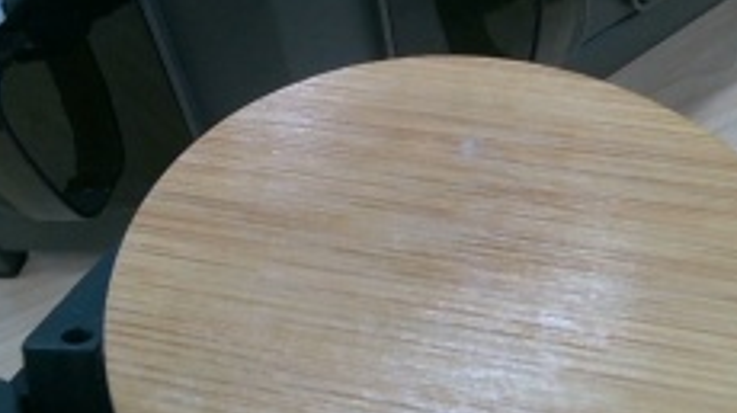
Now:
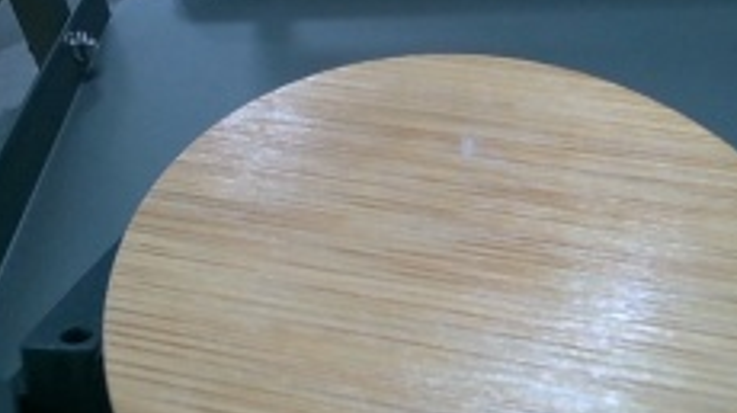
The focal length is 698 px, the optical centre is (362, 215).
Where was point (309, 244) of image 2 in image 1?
moved
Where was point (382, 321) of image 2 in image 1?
moved
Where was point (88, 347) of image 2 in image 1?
on the gripper
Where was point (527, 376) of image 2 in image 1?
moved
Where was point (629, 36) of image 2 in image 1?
out of view
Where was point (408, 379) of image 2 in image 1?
moved
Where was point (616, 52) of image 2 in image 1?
out of view
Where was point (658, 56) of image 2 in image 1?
out of view
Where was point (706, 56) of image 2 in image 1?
out of view
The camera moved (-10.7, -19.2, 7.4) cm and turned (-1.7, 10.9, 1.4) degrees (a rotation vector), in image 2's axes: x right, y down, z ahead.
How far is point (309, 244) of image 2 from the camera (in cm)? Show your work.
In image 1: it moved, so can't triangulate
Depth ≈ 7.3 cm
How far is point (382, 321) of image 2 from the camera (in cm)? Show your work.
In image 1: it moved, so can't triangulate
Depth ≈ 6.7 cm
